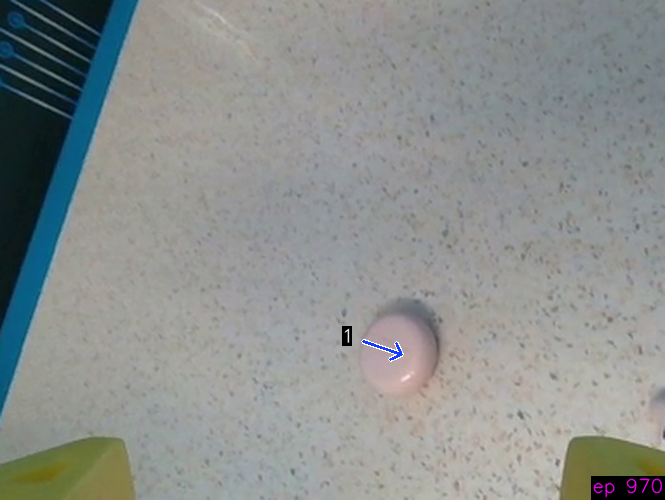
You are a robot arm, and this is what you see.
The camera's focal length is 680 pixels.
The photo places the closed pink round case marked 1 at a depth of 0.387 metres.
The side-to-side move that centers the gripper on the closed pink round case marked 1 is 0.035 metres to the right.
